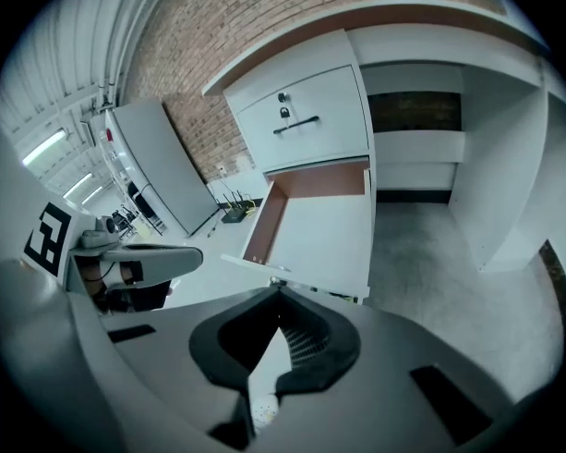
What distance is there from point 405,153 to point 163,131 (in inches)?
74.45

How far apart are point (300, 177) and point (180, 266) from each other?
1.148ft

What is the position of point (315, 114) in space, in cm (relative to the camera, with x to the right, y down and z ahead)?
(6.9, -23.5, 23.9)

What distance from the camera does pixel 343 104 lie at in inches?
8.01

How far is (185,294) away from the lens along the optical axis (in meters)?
0.763

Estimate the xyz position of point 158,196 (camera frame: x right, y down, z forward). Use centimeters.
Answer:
(-114.8, -26.1, 100.9)

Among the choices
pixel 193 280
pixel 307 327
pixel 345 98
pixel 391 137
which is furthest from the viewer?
pixel 193 280

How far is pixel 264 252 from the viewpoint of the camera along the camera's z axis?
1.371 feet

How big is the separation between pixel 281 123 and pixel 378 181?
66.8 centimetres

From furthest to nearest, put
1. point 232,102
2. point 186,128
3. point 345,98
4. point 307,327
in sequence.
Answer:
point 186,128 > point 232,102 > point 345,98 > point 307,327

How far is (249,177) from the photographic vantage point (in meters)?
1.145

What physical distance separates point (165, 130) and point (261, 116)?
144.9 cm

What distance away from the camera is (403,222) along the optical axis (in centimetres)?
59.6

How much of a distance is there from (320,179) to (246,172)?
94.0 cm

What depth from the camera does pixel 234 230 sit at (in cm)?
112.1

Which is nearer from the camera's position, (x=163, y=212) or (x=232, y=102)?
(x=232, y=102)

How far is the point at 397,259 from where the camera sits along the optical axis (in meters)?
0.490

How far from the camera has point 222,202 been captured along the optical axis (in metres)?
1.517

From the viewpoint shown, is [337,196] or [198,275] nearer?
[337,196]

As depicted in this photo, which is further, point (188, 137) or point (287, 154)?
point (188, 137)

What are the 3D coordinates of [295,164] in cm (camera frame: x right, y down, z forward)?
(3.2, -16.3, 34.4)

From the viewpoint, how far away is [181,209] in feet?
3.996

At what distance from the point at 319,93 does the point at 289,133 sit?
113 mm
